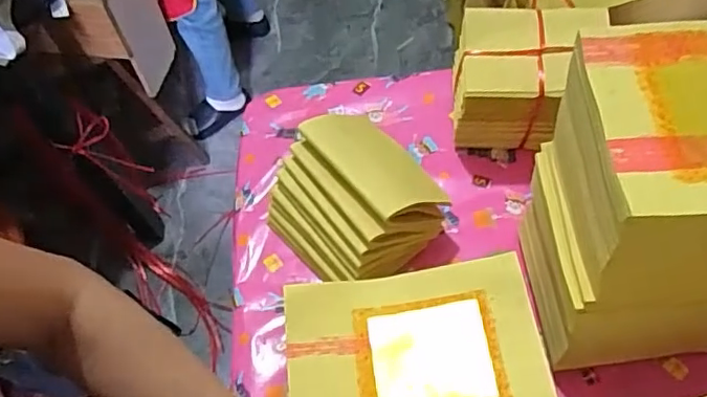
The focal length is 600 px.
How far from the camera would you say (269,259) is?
2.346ft

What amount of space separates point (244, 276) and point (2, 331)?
1.190ft

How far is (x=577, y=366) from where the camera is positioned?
0.596 metres

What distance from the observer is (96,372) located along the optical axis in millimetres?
395

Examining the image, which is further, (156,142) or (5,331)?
(156,142)

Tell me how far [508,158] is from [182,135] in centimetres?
109.2

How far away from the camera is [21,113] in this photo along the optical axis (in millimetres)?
1215

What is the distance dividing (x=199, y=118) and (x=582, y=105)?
55.33 inches

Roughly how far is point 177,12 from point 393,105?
0.876m

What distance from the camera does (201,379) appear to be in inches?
16.13

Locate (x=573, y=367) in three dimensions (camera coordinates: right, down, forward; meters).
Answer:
(0.219, 0.168, 0.596)

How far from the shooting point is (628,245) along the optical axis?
409 millimetres

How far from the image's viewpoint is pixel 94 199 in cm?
132.8

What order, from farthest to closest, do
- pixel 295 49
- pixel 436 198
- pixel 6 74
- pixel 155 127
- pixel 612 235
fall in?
1. pixel 295 49
2. pixel 155 127
3. pixel 6 74
4. pixel 436 198
5. pixel 612 235

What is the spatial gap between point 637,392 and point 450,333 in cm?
20.3

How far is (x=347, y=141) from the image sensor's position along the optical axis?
65.8cm

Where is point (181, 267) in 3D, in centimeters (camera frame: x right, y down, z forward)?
(-44.1, 17.7, 154.7)

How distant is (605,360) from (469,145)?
295 mm

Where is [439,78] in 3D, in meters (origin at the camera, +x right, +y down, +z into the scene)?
(0.116, -0.162, 0.807)

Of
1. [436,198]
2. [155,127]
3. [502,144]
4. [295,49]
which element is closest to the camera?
[436,198]

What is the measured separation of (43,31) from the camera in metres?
1.291

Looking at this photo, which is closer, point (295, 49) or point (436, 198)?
point (436, 198)

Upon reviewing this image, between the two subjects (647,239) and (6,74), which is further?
(6,74)
